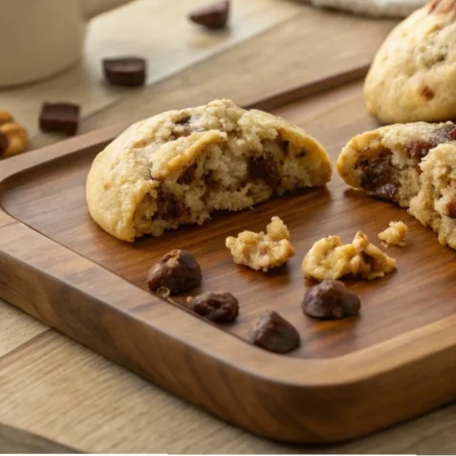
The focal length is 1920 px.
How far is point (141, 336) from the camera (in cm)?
49.5
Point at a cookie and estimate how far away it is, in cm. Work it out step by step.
Position in the image: (198, 168)
Opposite edges: (85, 192), (317, 142)
Size in pixels = sqrt((317 - 85)**2 + (192 - 142)**2) = 237 px
Actual size ~ 6.8 cm
Distance = focal length * actual size / size in pixels = 1920 * 6.8 / 237 = 55.1 cm
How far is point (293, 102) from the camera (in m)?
0.617
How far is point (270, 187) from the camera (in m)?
0.558
